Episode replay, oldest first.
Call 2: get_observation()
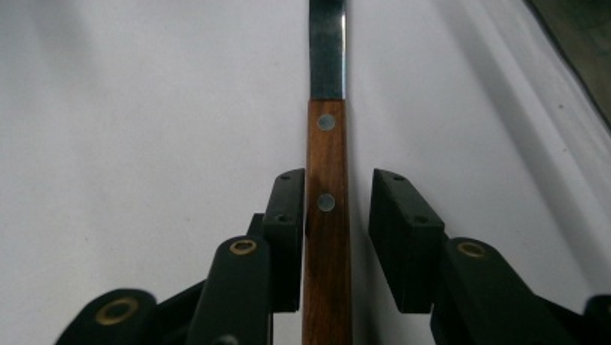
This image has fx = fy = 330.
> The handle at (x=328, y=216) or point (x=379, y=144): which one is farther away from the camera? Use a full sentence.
Seen from the camera, of the handle at (x=328, y=216) and point (x=379, y=144) the further one is point (x=379, y=144).
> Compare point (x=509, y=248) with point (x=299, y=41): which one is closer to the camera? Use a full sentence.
From the camera's viewpoint, the closer of point (x=509, y=248) and point (x=299, y=41) is point (x=509, y=248).
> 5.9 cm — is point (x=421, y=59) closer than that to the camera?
no
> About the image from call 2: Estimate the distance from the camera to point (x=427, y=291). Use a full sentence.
Point (x=427, y=291) appears at a camera distance of 6.8 cm.
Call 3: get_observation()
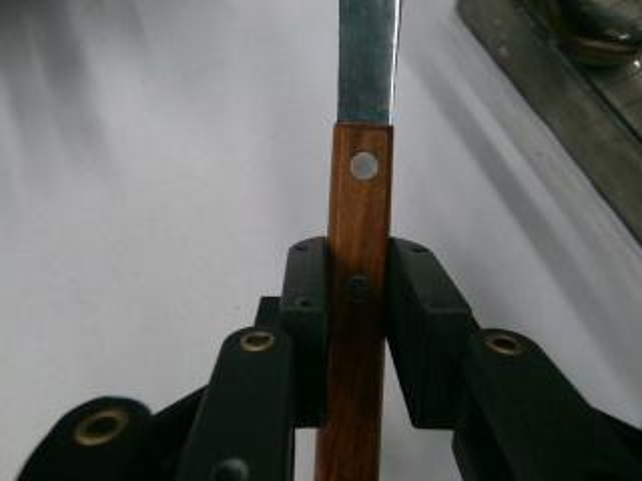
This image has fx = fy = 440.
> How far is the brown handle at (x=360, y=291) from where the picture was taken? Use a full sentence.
The distance between the lens and the brown handle at (x=360, y=291) is 9.0 cm.
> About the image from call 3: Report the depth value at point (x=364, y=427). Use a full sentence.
The picture puts point (x=364, y=427) at a depth of 8.9 cm.
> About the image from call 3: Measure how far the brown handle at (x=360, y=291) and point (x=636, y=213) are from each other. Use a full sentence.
The distance from the brown handle at (x=360, y=291) to point (x=636, y=213) is 10.6 cm.
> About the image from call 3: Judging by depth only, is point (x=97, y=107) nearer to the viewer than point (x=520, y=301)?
no
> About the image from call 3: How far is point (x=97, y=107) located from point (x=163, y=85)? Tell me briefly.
Straight-line distance, point (x=97, y=107) to point (x=163, y=85): 3.5 cm.
